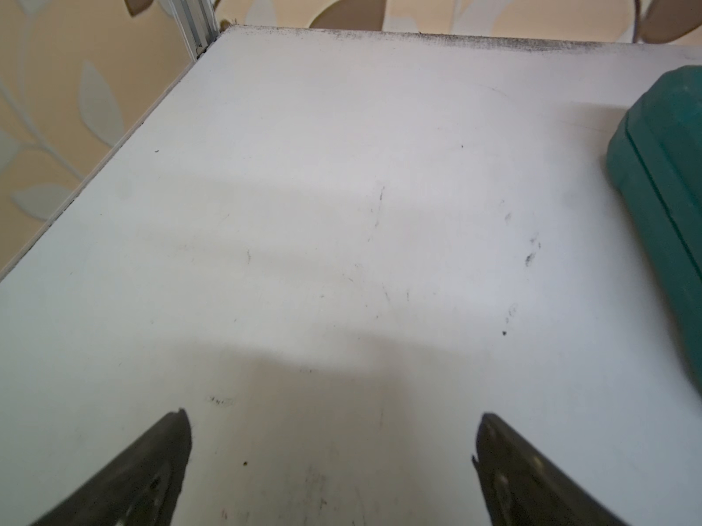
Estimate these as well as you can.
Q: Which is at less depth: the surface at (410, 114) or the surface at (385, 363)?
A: Should be the surface at (385, 363).
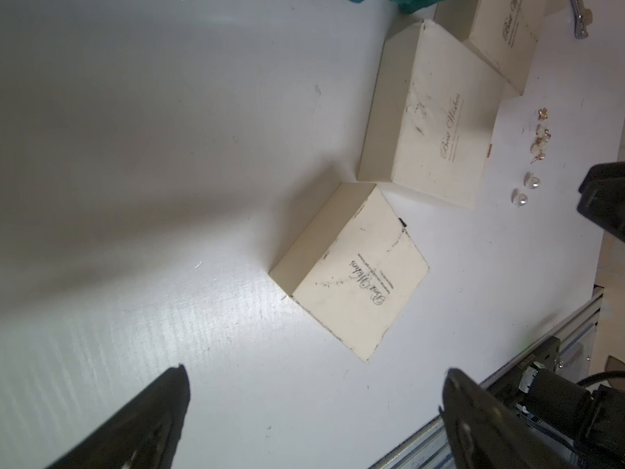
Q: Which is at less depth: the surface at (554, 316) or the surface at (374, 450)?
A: Should be the surface at (374, 450).
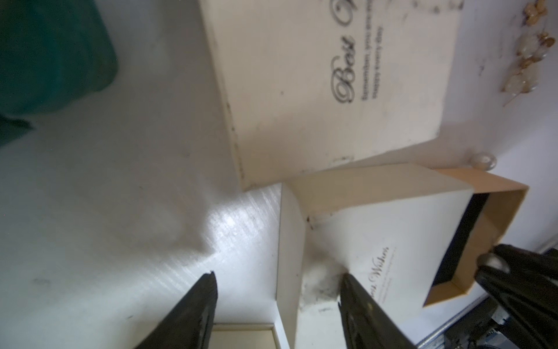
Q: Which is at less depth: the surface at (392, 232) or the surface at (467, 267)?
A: Should be the surface at (392, 232).
